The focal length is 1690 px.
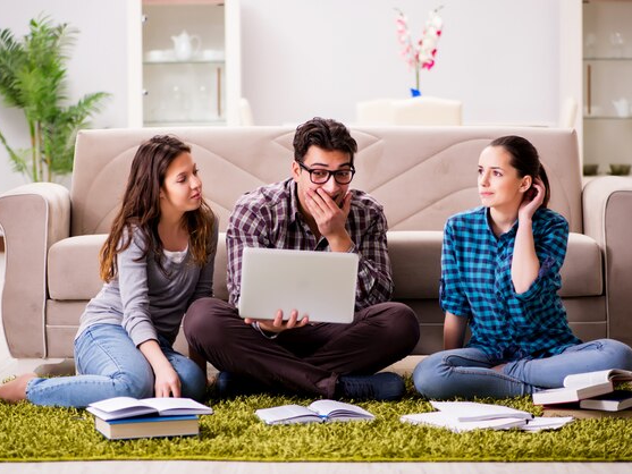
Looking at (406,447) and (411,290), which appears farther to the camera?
(411,290)

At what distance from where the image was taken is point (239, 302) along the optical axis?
12.5ft

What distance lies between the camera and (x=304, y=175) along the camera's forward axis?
411cm

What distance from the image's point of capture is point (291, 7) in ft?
38.0

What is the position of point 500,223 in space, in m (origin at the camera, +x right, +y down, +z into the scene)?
(0.47, -0.03, 4.34)

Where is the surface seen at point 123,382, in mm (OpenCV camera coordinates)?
(-441, 333, 3875)

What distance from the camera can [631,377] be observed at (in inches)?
147

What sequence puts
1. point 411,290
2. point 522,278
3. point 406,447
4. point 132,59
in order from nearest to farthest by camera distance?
point 406,447
point 522,278
point 411,290
point 132,59

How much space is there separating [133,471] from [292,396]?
1.12 metres

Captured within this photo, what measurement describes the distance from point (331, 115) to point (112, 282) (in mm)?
7344

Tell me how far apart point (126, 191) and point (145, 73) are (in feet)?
21.4

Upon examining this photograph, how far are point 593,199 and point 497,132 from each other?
0.65m

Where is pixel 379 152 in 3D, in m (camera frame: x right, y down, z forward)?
(0.22, -0.29, 5.78)

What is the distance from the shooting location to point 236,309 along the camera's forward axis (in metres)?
4.19

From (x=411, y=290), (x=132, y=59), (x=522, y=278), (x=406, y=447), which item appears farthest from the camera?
(x=132, y=59)

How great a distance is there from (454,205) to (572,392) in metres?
2.05

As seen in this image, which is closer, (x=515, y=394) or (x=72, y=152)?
(x=515, y=394)

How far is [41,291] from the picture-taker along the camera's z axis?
4.99 metres

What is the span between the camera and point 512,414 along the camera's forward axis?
3672 mm

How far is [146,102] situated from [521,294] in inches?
271

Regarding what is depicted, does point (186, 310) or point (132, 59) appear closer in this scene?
point (186, 310)

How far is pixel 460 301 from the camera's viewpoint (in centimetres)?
432

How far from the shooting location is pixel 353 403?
4136mm
